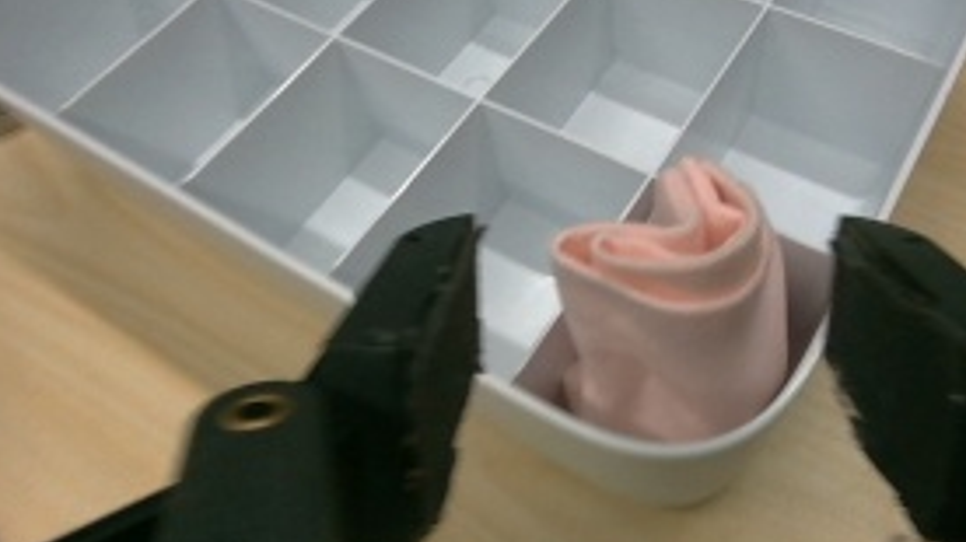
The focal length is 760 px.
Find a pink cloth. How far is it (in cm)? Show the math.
Position in the image: (670, 288)
Edges: (565, 310), (781, 291)
Size in the image = √((781 - 565)² + (310 - 291)²) = 217 px
True size ≈ 4.8 cm
Depth = focal length · true size / size in the image = 760 · 4.8 / 217 = 16.8 cm
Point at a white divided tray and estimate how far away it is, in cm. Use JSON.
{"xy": [365, 19], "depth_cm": 27.1}
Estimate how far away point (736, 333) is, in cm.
16.2
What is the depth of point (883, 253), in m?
0.089
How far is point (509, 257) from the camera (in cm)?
27.1
